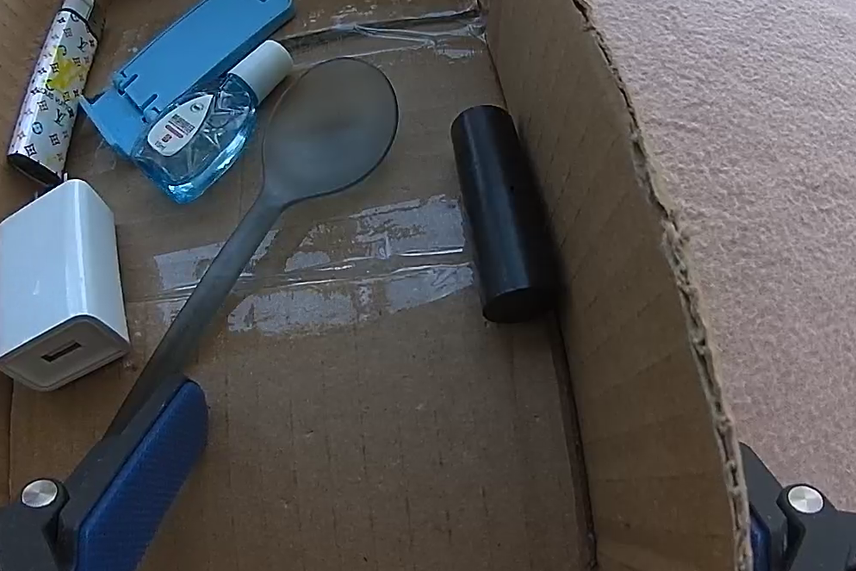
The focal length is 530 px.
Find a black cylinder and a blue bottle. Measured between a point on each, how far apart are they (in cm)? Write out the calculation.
Black cylinder: at (511, 237), depth ≈ 10.8 cm
Blue bottle: at (205, 128), depth ≈ 13.3 cm
Offset across the image ≈ 8.2 cm
Depth offset = 13.3 - 10.8 = 2.5 cm
Total distance = √(offset across the image² + depth offset²) = √(8.2² + 2.5²) = 8.6 cm
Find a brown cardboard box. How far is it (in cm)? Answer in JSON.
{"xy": [440, 529], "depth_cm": 9.7}
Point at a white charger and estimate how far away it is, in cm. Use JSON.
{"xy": [57, 300], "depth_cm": 10.2}
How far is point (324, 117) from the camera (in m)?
0.147
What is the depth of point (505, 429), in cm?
10.5
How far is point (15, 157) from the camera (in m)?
0.130
